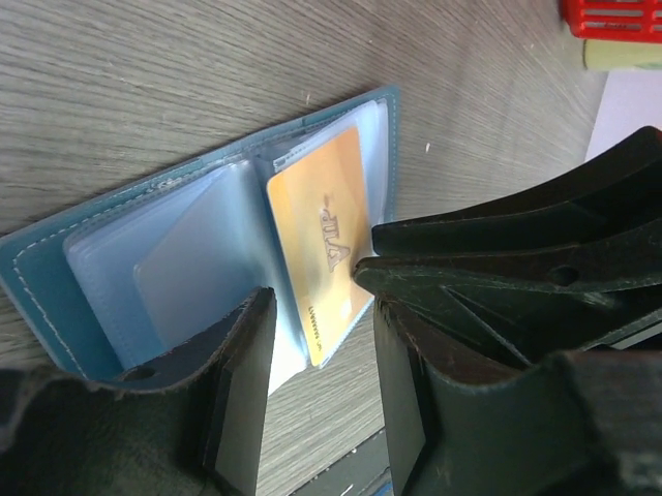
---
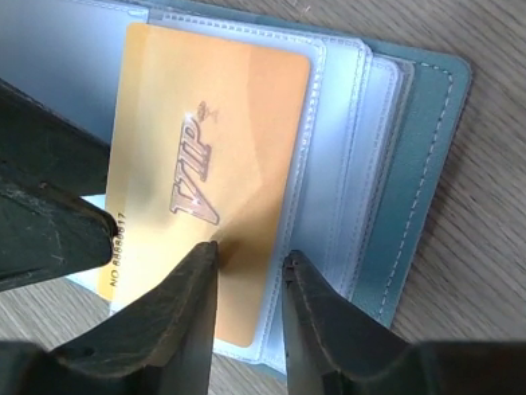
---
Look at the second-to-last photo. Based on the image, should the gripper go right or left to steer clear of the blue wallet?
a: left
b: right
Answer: b
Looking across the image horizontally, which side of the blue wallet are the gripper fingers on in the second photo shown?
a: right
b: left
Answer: b
